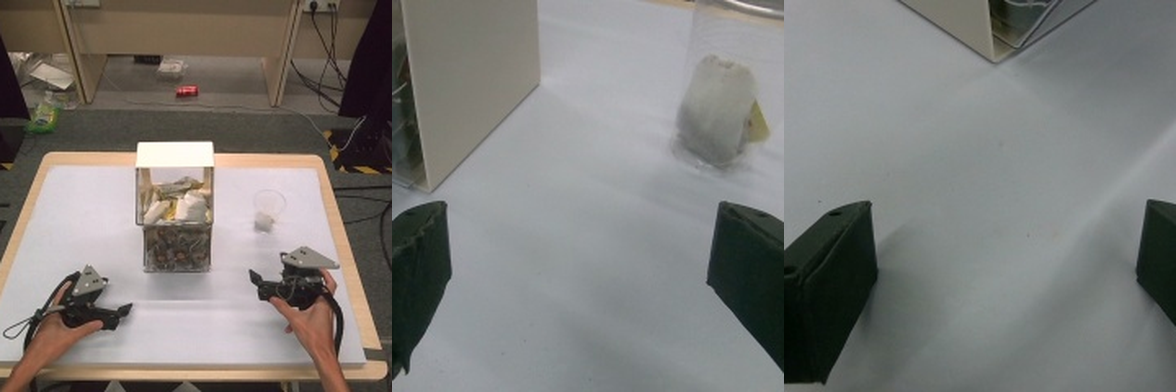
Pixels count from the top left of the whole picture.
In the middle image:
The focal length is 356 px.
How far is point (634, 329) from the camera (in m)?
0.151
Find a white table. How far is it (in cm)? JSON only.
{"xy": [569, 213], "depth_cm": 19.1}
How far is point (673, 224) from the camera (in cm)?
18.5
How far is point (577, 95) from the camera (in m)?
0.259
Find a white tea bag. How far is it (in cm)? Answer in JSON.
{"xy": [716, 110], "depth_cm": 17.7}
